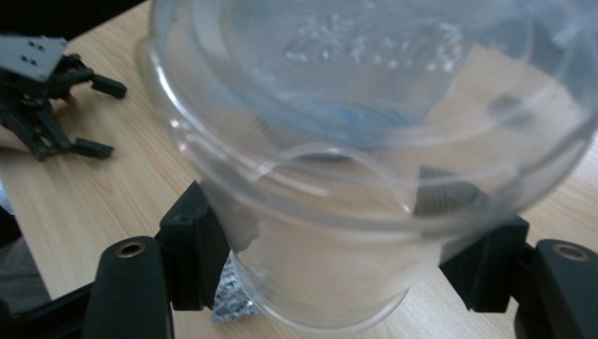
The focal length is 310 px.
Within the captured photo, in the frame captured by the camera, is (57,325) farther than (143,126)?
No

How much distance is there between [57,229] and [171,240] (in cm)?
36.8

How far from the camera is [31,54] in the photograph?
29.7 cm

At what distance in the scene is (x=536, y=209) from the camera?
31.1 centimetres

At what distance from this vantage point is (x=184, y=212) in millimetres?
72

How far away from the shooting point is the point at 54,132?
0.333 m

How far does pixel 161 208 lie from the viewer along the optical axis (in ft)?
1.124

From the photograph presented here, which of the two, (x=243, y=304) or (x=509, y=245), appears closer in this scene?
(x=509, y=245)

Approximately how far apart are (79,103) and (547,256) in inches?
20.54

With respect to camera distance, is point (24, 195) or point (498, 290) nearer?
point (498, 290)

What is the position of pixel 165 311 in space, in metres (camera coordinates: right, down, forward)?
(-0.023, 0.024, 0.052)

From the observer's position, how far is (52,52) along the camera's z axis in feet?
1.017

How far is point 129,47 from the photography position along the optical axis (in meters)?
0.474

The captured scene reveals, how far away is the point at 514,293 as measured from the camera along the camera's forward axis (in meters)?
0.071

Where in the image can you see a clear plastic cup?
(367, 163)

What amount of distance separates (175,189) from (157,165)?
0.143 feet

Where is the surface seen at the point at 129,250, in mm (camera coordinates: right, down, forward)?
(-37, 18, 67)

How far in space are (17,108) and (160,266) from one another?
38.0 centimetres
